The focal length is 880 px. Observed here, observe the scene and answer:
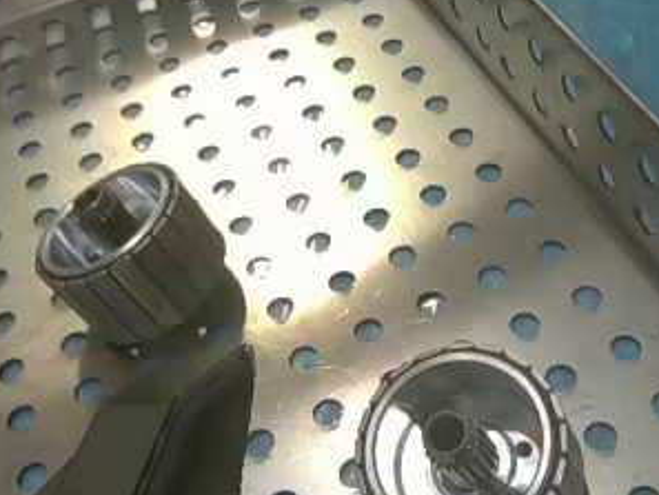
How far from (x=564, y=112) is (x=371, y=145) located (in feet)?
0.17

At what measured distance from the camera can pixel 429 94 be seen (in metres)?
0.23

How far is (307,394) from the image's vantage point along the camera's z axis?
179 millimetres

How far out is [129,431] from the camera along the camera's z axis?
0.253 ft

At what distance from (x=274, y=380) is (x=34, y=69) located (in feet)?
0.49

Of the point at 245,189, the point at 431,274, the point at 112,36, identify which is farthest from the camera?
the point at 112,36

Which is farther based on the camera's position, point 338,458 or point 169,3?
point 169,3

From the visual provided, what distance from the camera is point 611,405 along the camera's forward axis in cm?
16.2

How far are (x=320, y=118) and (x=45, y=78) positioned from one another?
0.09 metres

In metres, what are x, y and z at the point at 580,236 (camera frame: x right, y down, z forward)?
(0.055, -0.002, 0.189)

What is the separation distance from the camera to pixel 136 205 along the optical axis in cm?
19.3

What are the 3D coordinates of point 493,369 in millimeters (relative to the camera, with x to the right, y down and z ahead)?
(28, 21, 146)

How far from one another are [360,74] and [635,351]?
0.375ft

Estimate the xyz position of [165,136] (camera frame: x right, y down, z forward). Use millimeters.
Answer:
(-44, -30, 245)

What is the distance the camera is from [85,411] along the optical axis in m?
0.19

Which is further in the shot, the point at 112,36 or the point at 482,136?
the point at 112,36

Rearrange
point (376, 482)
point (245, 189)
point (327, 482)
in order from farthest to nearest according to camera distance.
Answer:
point (245, 189) > point (327, 482) > point (376, 482)

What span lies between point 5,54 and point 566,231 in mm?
191

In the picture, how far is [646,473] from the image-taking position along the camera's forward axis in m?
0.15

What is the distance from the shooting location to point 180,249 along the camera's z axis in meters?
0.18

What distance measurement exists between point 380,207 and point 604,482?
86 mm

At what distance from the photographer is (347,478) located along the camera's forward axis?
6.46 inches

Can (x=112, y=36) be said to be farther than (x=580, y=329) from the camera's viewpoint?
Yes
